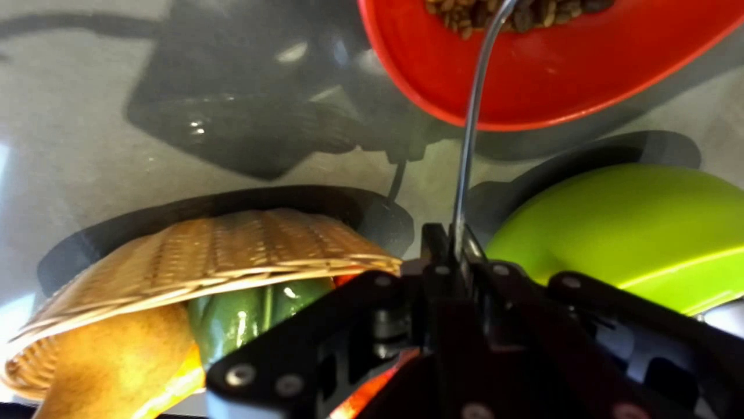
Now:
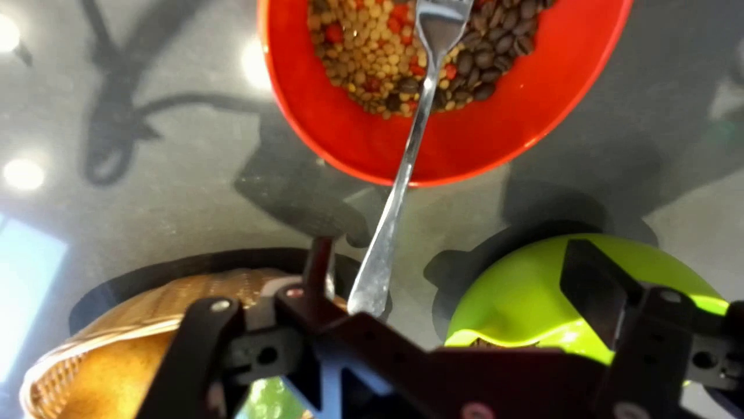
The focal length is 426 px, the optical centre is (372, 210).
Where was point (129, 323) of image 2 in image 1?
[126, 293]
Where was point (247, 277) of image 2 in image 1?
[261, 225]
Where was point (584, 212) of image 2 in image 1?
[642, 137]
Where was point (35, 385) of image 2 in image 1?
[11, 360]
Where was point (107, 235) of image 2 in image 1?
[75, 177]
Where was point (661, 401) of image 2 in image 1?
on the gripper
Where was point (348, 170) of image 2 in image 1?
[424, 100]
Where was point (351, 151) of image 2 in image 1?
[425, 70]
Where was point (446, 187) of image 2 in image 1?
hidden
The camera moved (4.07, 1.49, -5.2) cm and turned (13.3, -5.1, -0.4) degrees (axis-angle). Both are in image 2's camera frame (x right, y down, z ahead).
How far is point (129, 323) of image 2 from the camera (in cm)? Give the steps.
Same point in image 1: (126, 293)
Lens distortion: small
Without the rotation = (126, 293) rotated by (-13.3, 5.1, 0.4) degrees = (158, 394)
Disparity in y = 394 - 323 = 71 px
Pixels from centre = 394 - 210 = 184 px
Depth = (focal length × move down - pixels from centre × move ahead) / disparity = (426 × 1.49 - 184 × (-5.2)) / 71 = (634.74 - (-956.8)) / 71 = 1591.54 / 71 = 22.4 cm
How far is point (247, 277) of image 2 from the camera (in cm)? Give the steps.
Same point in image 1: (261, 225)
Lens distortion: small
Without the rotation = (261, 225) rotated by (-13.3, 5.1, 0.4) degrees = (297, 325)
Disparity in x = 297 - 247 = 50 px
Pixels from centre = 297 - 372 = -75 px
Depth = (focal length × move right - pixels from centre × move ahead) / disparity = (426 × 4.07 - (-75) × (-5.2)) / 50 = (1733.82 - 390) / 50 = 1343.82 / 50 = 26.9 cm
